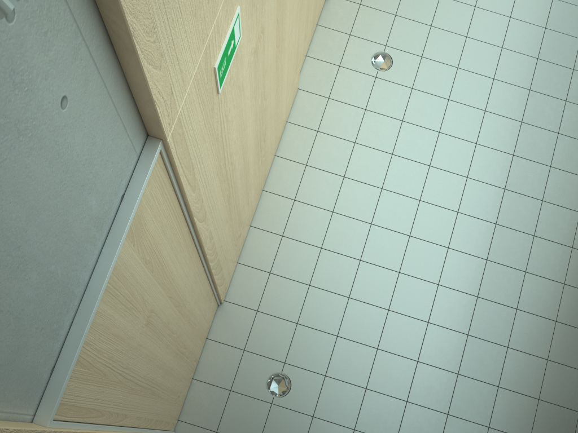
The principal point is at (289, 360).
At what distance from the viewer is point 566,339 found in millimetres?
3757

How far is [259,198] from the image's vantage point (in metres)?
3.85

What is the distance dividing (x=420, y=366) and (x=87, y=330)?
8.82 feet

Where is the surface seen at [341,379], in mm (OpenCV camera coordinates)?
(395, 150, 3629)

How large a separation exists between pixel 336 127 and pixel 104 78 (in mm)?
3045

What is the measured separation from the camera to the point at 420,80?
4.08 meters

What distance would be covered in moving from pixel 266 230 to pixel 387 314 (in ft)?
3.81

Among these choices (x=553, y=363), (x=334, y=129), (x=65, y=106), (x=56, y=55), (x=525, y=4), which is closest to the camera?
(x=56, y=55)

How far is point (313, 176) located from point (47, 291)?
2.98 m

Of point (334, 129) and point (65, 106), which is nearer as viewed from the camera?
point (65, 106)

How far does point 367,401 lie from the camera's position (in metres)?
3.61

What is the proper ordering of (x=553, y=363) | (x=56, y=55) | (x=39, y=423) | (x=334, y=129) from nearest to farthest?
(x=56, y=55) < (x=39, y=423) < (x=553, y=363) < (x=334, y=129)

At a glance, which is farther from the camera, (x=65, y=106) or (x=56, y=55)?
(x=65, y=106)

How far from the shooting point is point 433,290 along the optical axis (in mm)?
3777

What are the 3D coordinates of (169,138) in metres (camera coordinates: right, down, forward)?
(-0.42, -0.78, 1.69)

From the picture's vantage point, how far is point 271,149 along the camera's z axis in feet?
12.1

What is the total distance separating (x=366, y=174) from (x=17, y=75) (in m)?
3.29

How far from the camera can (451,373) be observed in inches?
145

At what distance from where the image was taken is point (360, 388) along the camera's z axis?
11.9ft

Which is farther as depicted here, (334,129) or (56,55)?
(334,129)

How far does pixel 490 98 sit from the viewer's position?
4.08m

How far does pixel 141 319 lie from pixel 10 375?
2.67ft

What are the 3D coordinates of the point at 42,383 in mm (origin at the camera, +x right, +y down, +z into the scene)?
(-768, 73, 1496)
